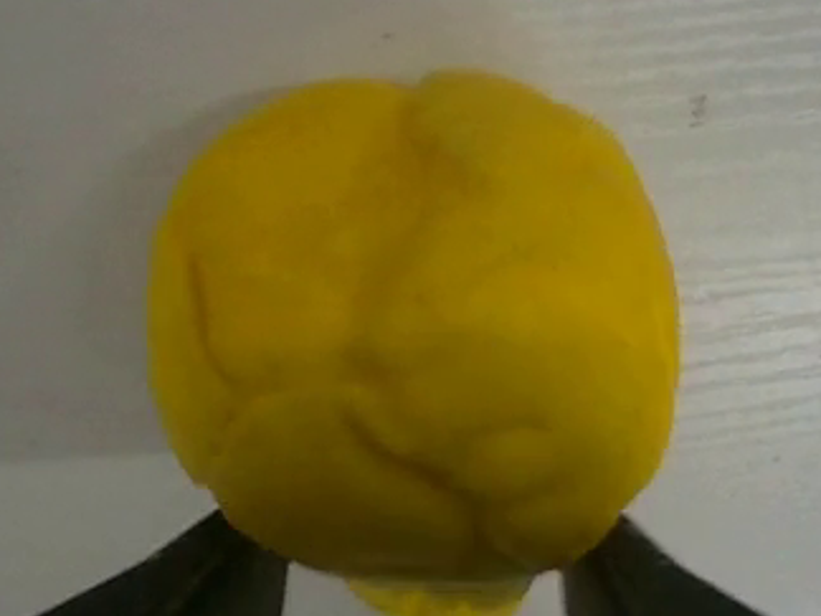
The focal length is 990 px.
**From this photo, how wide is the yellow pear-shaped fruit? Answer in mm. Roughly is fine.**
64

